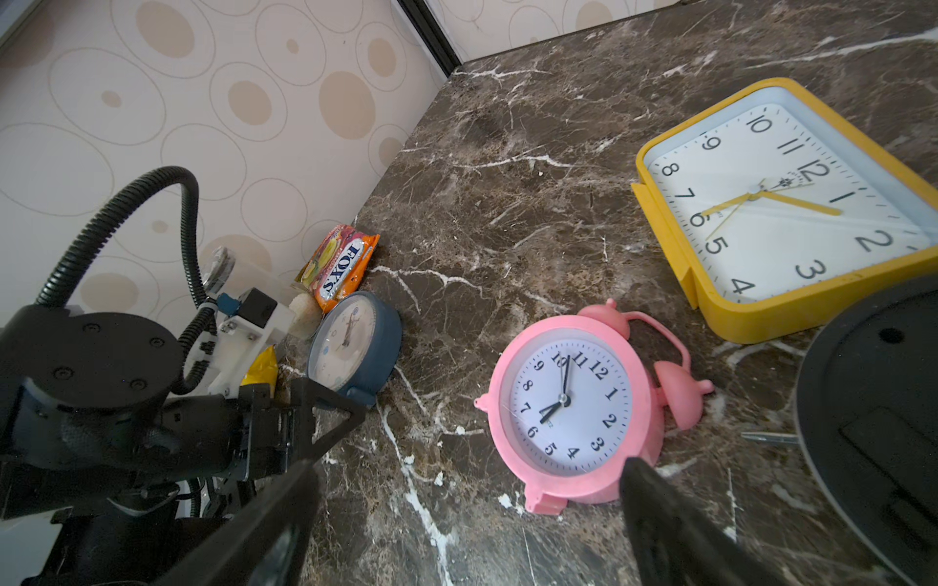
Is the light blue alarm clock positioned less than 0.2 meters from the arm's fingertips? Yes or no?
No
